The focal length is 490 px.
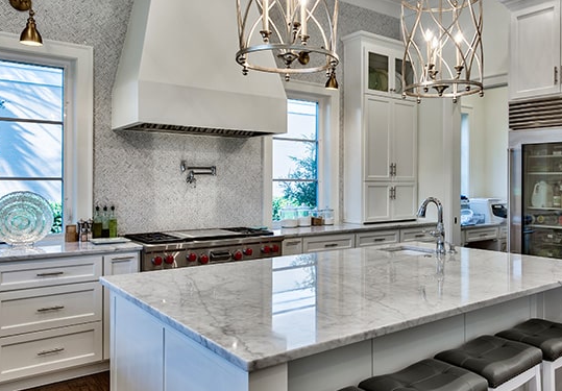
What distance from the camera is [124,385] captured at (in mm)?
2243

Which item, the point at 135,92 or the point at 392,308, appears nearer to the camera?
the point at 392,308

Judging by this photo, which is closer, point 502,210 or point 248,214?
point 248,214

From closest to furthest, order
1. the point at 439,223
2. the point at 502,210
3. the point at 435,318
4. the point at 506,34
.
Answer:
the point at 435,318, the point at 439,223, the point at 506,34, the point at 502,210

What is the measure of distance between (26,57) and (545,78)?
4.05 m

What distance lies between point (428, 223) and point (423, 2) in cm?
328

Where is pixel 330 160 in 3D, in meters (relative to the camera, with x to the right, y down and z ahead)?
(0.54, -0.38, 5.22)

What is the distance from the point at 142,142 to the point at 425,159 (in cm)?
304

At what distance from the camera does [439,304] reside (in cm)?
178

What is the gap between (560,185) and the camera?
3927mm

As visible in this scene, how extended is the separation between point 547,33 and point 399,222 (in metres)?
2.39

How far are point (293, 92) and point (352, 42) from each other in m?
0.87

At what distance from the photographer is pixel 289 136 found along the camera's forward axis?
5072 mm

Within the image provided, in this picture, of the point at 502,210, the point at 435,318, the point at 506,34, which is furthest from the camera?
the point at 502,210

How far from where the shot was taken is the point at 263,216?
476cm

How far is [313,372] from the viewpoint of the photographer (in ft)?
5.89

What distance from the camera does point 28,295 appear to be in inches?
131

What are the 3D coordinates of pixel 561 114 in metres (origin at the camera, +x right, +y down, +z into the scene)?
(2.28, -0.66, 3.77)

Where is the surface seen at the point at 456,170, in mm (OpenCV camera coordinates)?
(1903, -273, 5159)

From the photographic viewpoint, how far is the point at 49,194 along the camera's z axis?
12.9ft

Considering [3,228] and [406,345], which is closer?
[406,345]

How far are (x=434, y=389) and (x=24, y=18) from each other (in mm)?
3652

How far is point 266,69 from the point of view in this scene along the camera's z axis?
2.16 m
